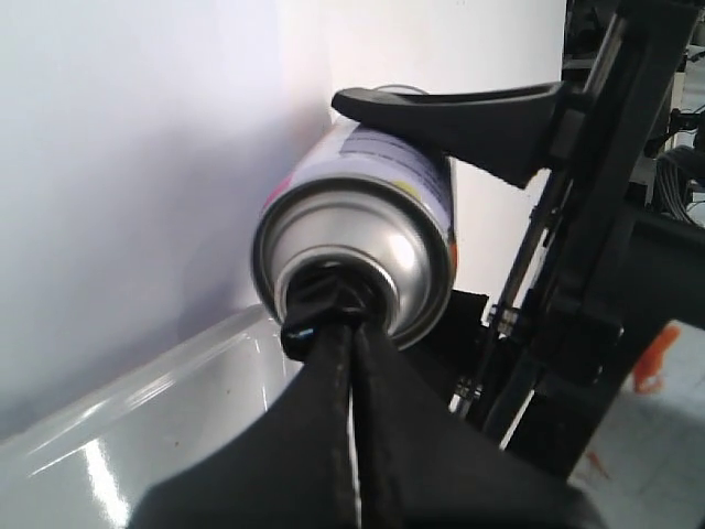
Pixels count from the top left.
Point (372, 214) closer than point (163, 81)? Write 1 for yes and 0 for no.
Answer:
1
How far does point (525, 214) lie from the point of view of this shot, in centimetres?
Answer:
Around 62.6 centimeters.
Judging from the image, how far is point (372, 214) from point (525, 214), in centimetres?
Answer:
Roughly 52.6 centimeters in a straight line.
